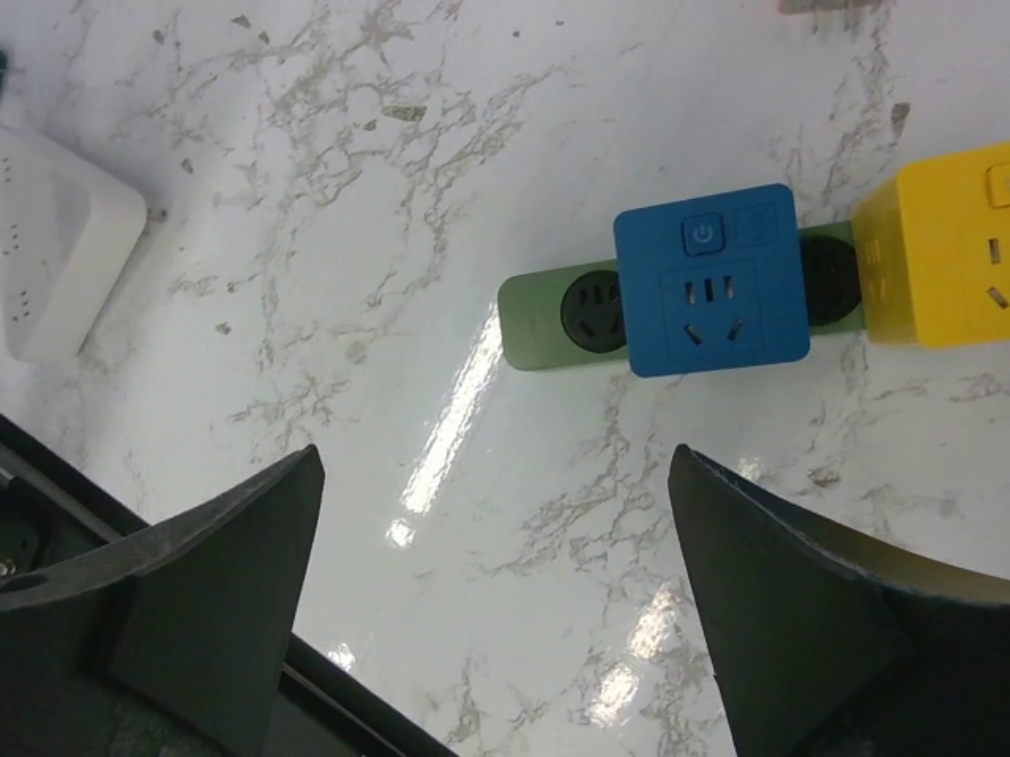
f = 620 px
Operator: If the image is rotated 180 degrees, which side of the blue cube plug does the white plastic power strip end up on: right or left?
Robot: right
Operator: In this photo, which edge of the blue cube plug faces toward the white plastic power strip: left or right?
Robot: left
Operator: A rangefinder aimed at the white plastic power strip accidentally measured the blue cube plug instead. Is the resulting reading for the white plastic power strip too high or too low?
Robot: too low
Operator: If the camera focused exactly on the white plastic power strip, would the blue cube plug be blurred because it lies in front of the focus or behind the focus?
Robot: in front of the focus
